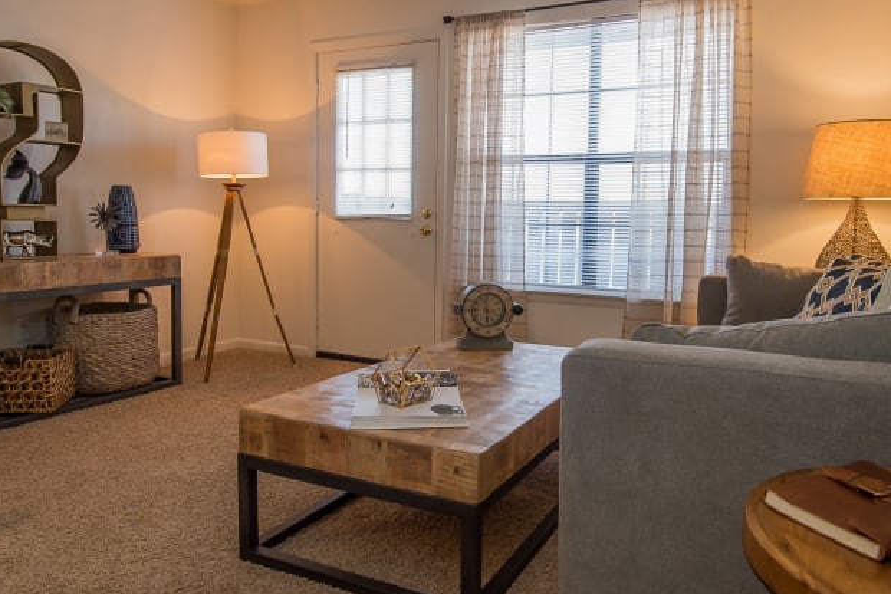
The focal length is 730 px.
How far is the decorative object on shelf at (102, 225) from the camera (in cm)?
423.8
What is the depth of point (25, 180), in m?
3.855
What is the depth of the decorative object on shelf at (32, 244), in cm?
374.8
